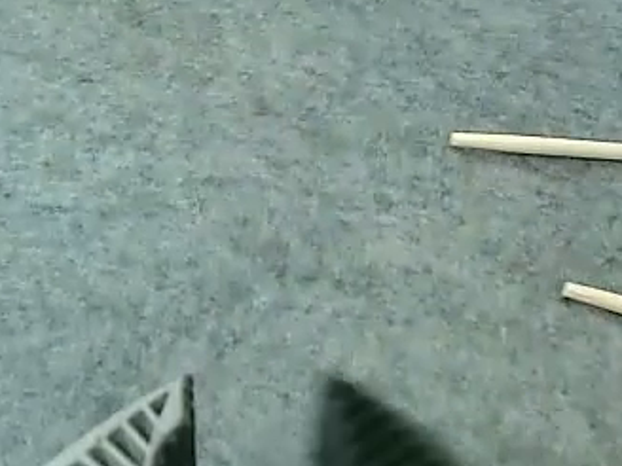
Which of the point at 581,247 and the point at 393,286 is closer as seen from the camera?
the point at 393,286

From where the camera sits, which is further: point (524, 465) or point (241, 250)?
point (241, 250)

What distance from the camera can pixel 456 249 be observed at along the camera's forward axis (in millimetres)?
264

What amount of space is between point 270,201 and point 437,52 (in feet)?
0.354

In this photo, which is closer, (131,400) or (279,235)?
(131,400)

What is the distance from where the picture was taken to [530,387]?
0.236m

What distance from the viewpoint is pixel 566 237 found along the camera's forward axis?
277 millimetres

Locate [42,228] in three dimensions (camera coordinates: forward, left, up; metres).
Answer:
(0.234, 0.074, 0.001)

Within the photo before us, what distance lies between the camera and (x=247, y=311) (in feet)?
0.758

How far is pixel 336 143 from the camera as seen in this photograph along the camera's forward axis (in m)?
0.282

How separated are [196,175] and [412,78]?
0.097m

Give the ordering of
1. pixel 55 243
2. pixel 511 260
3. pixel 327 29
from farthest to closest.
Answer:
pixel 327 29
pixel 511 260
pixel 55 243

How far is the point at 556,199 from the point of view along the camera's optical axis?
0.288 meters

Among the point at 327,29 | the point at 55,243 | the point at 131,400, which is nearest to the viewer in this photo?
the point at 131,400

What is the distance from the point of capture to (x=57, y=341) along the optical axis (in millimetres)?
212

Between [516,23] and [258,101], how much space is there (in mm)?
125

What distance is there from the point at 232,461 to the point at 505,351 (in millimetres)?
86

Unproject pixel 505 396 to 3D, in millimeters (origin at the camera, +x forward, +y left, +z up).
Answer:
(233, -52, -44)

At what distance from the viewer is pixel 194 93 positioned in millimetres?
282

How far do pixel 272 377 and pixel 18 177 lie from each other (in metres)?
0.095

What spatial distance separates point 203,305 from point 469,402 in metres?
0.075

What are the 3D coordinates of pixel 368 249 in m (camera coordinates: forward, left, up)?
(0.256, -0.017, -0.005)

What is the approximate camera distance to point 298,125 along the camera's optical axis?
11.16 inches
